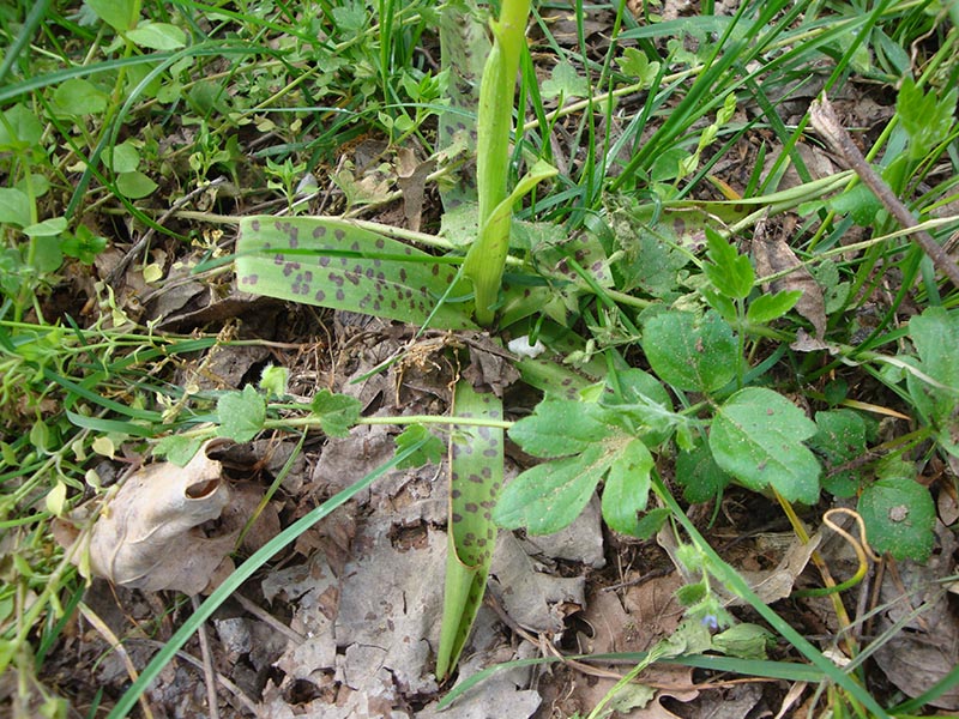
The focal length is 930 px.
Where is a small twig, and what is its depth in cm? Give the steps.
Position in the image: (151, 231)
Opposite edges: (107, 281), (224, 177)
Apparent span = √((224 − 107)² + (281 − 177)²) = 157 px
Real span ≈ 5.8 cm
Distance = focal length × real span ÷ apparent span = 930 × 5.8 ÷ 157 = 34.4 cm
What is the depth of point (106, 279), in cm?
34.3
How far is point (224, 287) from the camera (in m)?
0.333
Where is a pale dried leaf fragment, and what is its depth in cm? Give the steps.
Position in the image: (163, 527)
Opposite edges: (110, 580), (221, 440)
Apparent span = √((221 − 110)² + (580 − 440)²) = 179 px
Real span ≈ 5.5 cm
Distance = focal length × real span ÷ apparent span = 930 × 5.5 ÷ 179 = 28.6 cm
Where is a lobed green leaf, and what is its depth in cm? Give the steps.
Position in the image: (766, 443)
Opposite edges: (725, 402), (818, 499)
Apparent span = √((818 − 725)² + (499 − 402)²) = 134 px
Real span ≈ 3.5 cm
Distance = focal length × real span ÷ apparent span = 930 × 3.5 ÷ 134 = 24.3 cm
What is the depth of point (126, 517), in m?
0.287
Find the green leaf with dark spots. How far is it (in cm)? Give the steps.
Position in the image: (470, 517)
Opposite edges: (444, 675), (482, 392)
Apparent span = √((482 − 444)² + (675 − 392)²) = 286 px
Real span ≈ 8.6 cm
Distance = focal length × real span ÷ apparent span = 930 × 8.6 ÷ 286 = 28.0 cm
